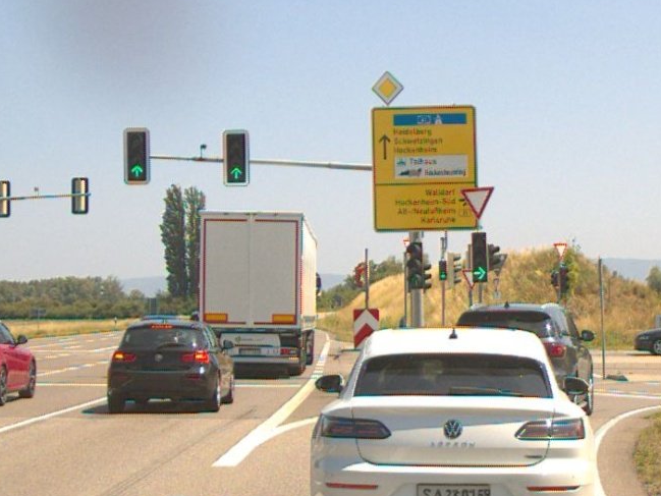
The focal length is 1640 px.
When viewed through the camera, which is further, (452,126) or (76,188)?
(76,188)

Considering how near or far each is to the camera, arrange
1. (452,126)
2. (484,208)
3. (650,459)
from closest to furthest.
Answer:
(650,459)
(484,208)
(452,126)

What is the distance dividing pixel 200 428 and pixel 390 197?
19.7 metres

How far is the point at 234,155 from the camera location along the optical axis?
4167 centimetres

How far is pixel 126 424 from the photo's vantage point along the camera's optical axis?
23464 mm

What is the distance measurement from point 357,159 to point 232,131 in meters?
3.20

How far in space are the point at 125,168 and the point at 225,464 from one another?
25.4 m

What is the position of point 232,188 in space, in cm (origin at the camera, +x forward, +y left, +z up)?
(4191, 245, 143)

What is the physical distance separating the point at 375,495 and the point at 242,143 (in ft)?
107

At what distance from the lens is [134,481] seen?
15496mm

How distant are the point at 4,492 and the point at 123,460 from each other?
3.17 metres

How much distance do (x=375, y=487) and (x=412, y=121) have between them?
32.5 metres

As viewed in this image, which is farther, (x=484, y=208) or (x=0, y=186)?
(x=0, y=186)

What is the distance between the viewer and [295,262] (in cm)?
4030

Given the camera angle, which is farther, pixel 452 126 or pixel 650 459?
pixel 452 126

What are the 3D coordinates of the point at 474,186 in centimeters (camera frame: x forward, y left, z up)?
(3914, -341, 138)

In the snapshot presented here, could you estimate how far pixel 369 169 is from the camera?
41.5 meters

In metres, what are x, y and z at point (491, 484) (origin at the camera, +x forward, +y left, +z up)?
(9.39, -0.92, -1.29)

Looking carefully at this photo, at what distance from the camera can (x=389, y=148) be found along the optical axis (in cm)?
4168

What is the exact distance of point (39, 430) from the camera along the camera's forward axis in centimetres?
2226

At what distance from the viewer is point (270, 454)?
59.6 feet

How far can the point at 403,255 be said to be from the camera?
6803cm

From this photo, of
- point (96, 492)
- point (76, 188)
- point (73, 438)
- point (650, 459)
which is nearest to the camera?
point (96, 492)
